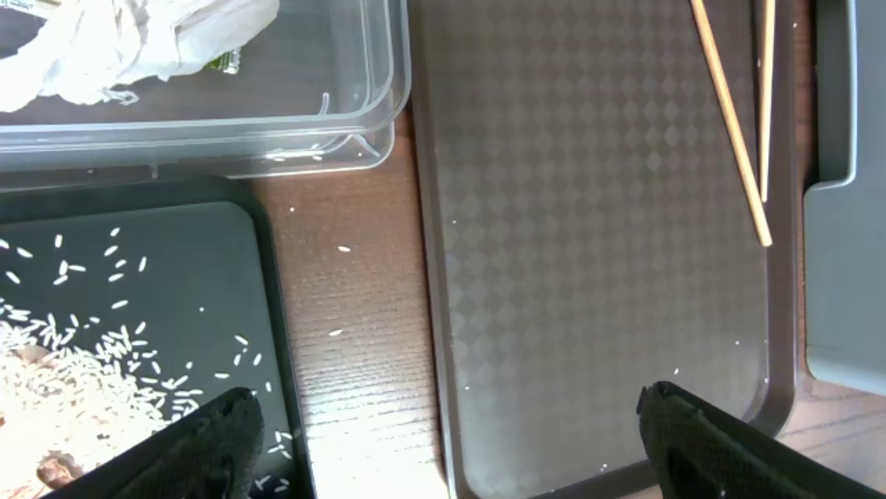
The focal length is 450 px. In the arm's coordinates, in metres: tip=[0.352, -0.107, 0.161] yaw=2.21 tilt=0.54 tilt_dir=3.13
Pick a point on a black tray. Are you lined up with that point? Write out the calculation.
Black tray: at (611, 284)
Where the gripper would land: (343, 299)
Error right in the image ≈ 0.181 m
Error up in the image ≈ 0.004 m
Image right, in the arm's axes = (cos(yaw), sin(yaw)) = (cos(2.21), sin(2.21)) = (-0.597, 0.803)
Image up, in the arm's axes = (-sin(yaw), cos(yaw)) = (-0.803, -0.597)
Move = error right * image right + error up * image up = 0.181 * (-0.597, 0.803) + 0.004 * (-0.803, -0.597) = (-0.111, 0.143) m
Target = tip + move = (0.352, -0.107) + (-0.111, 0.143) = (0.241, 0.036) m
Length of the move = sqrt((-0.111)^2 + 0.143^2) = 0.181 m
Lined up (within 0.02 m)? 0.181 >= 0.02, so no
